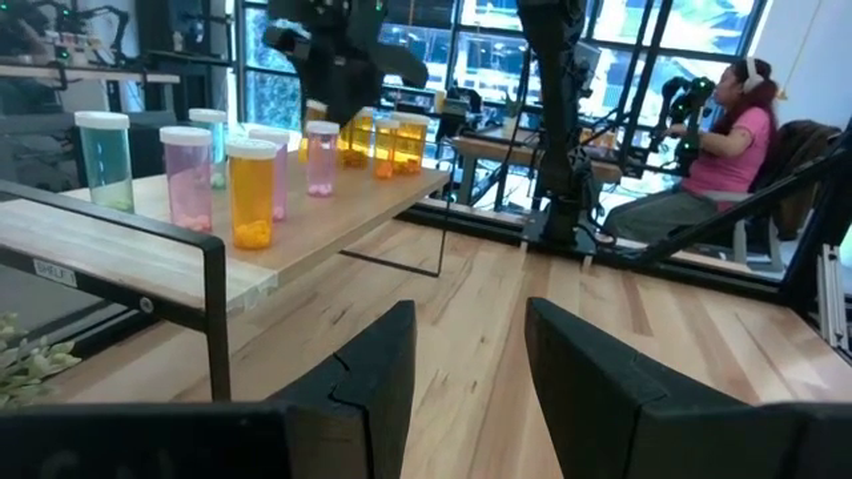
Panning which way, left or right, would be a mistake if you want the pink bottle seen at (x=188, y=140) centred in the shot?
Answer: Right
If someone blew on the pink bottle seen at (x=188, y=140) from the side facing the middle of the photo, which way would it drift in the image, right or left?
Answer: Left
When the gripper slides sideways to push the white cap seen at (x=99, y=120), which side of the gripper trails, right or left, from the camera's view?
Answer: Right
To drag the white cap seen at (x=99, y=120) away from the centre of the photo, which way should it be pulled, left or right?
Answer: Left
